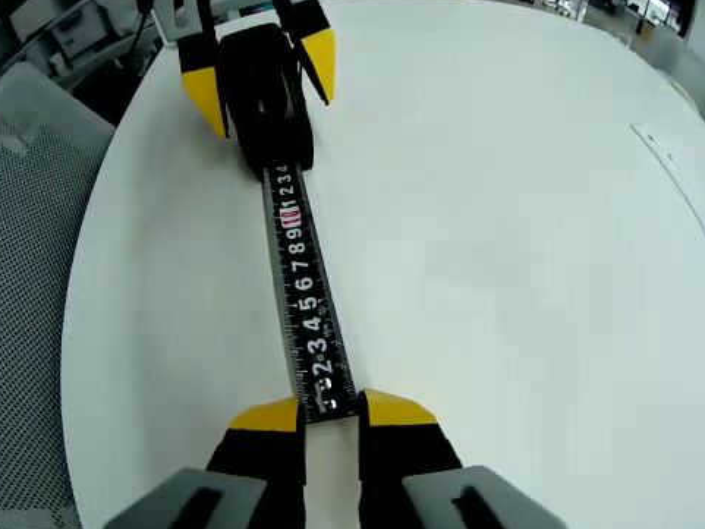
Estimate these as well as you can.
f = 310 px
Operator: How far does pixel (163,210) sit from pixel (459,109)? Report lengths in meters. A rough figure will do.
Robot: 0.24 m
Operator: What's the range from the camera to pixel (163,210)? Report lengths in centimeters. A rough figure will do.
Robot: 18 cm
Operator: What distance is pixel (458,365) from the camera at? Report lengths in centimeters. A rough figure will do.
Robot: 13 cm
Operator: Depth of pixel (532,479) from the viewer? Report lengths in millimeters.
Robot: 103 mm
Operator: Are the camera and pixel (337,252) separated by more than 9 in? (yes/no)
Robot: No
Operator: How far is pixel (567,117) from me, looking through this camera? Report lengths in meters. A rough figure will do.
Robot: 0.22 m
